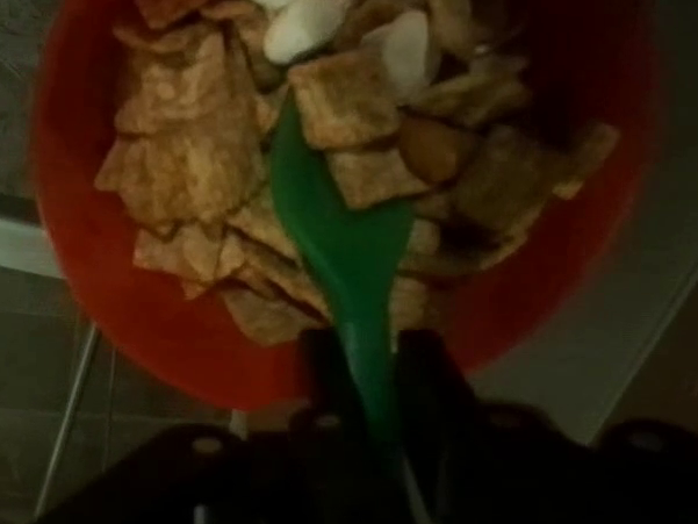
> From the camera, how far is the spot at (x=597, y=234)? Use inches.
7.6 inches
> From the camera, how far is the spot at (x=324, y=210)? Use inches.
6.5 inches
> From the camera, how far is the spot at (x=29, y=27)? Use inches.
35.0 inches
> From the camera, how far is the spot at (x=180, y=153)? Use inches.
6.7 inches
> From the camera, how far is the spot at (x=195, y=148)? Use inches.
6.7 inches
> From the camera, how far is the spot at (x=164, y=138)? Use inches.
6.7 inches
